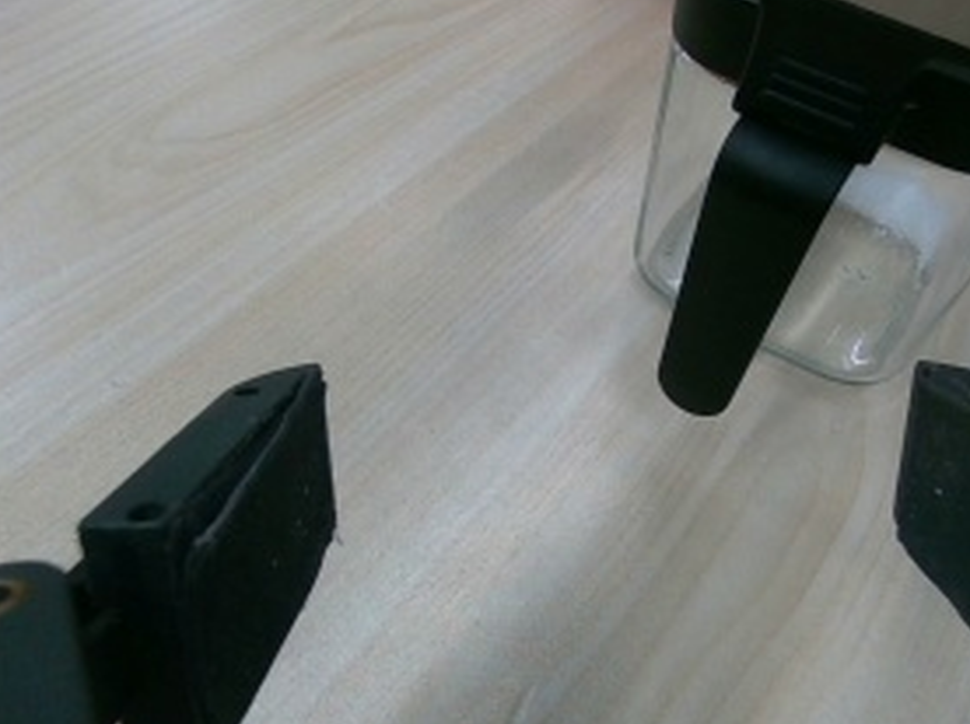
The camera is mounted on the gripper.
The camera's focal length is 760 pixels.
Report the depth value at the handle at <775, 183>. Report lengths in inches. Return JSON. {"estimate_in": 5}
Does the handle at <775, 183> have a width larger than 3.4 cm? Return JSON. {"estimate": false}
